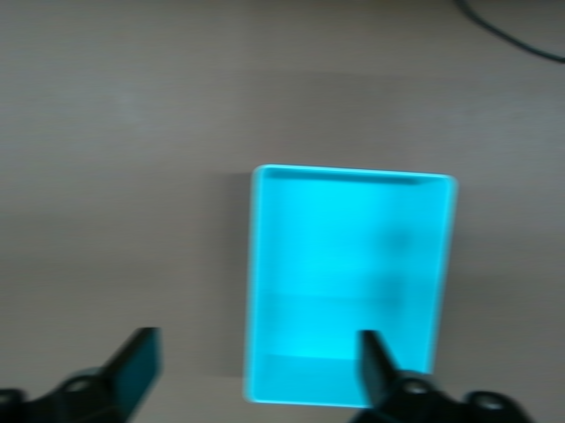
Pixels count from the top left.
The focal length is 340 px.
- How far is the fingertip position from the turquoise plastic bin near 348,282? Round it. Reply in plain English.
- 39 centimetres, roughly.
